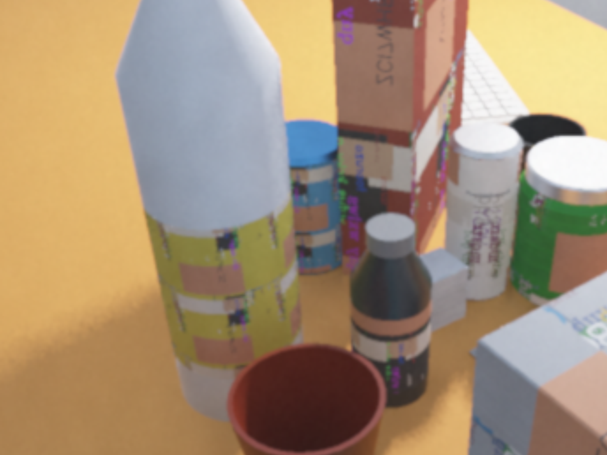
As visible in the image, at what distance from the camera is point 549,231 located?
58.2 centimetres

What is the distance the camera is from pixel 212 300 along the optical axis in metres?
0.492

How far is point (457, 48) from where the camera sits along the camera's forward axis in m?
0.688

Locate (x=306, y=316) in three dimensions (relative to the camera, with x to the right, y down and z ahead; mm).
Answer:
(2, 69, 637)

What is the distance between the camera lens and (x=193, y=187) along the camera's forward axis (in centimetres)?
44.9

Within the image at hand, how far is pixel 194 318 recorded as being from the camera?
50.4 centimetres

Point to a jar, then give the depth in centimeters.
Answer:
(570, 216), 56.6 centimeters

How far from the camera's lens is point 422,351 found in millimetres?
532

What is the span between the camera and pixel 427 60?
0.592 m

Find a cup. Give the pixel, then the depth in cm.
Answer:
(309, 418), 49.8 cm

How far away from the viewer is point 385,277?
498mm
